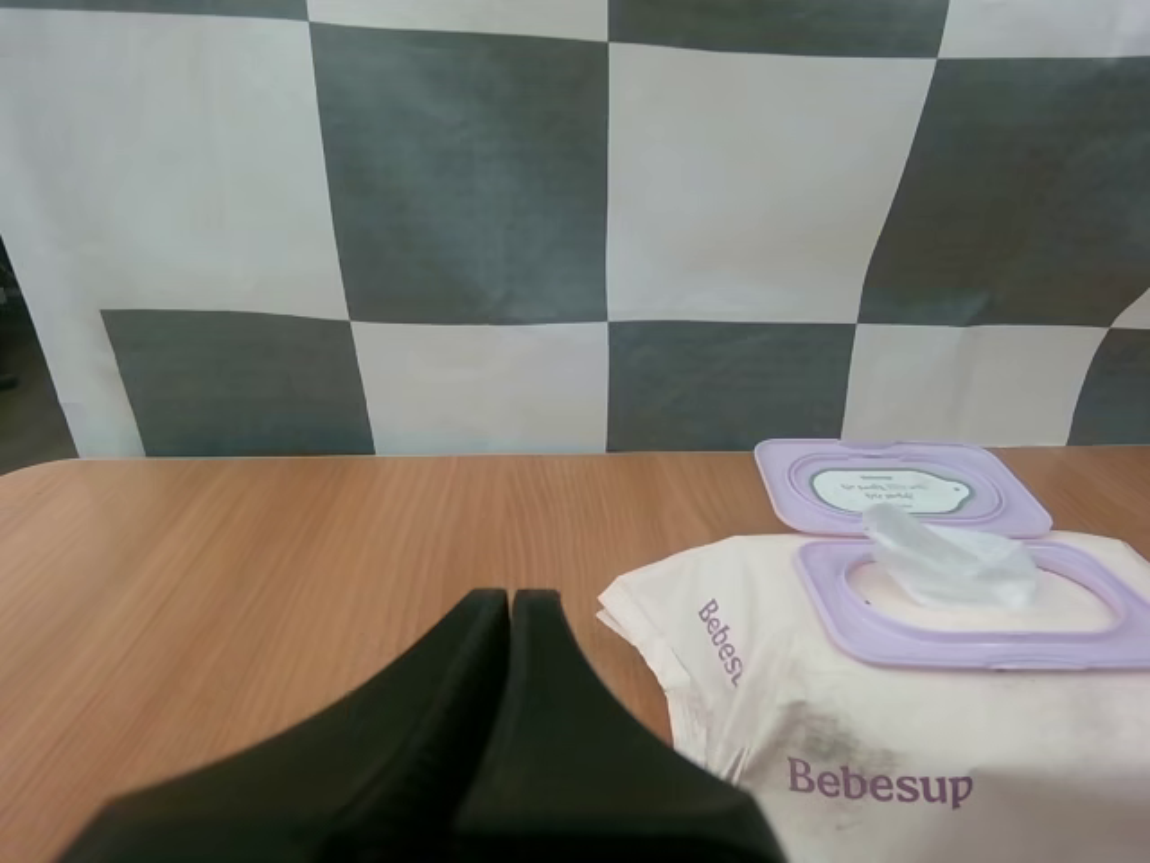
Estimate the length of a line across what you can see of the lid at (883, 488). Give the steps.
Real size ≈ 11.3 cm
Edge pixels: (767, 485), (1031, 492)
Size in the image = √((1031 - 767)² + (492 - 485)²) = 264 px
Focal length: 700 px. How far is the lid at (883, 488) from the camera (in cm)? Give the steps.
Distance = focal length · real size / size in the image = 700 · 11.3 / 264 = 30.0 cm
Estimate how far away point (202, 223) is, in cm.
39.2
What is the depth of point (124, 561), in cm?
36.1
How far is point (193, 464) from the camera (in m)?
0.45
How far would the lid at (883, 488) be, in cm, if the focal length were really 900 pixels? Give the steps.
Distance = focal length · real size / size in the image = 900 · 11.3 / 264 = 38.5 cm
